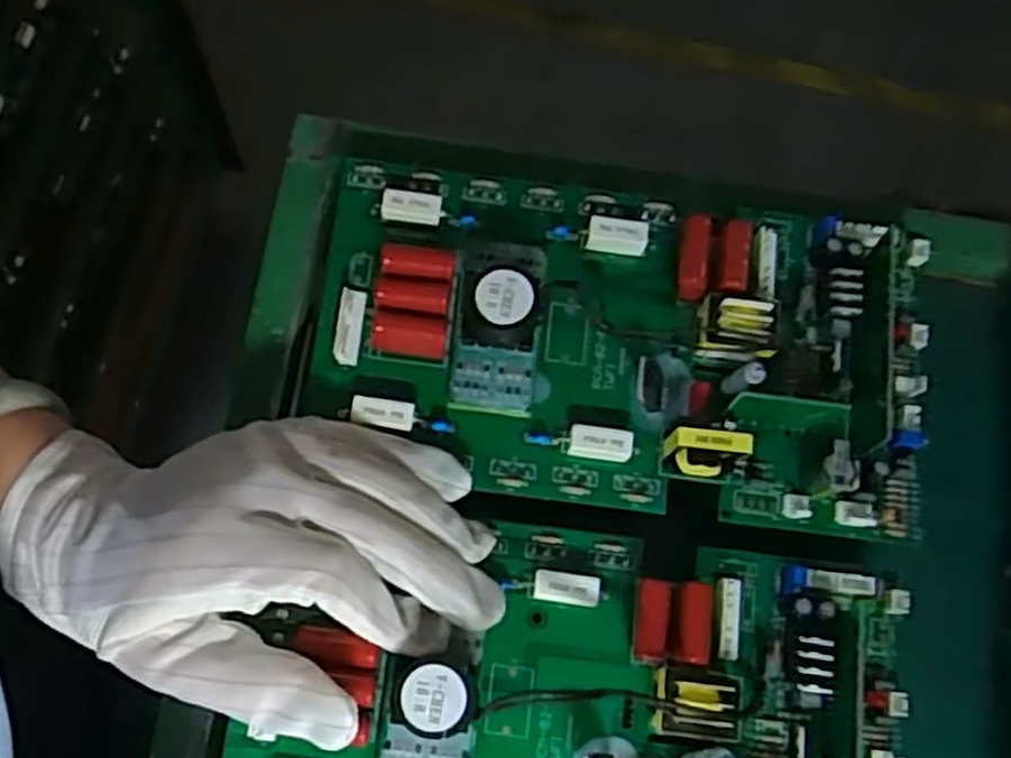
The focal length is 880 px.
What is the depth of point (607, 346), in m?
0.30
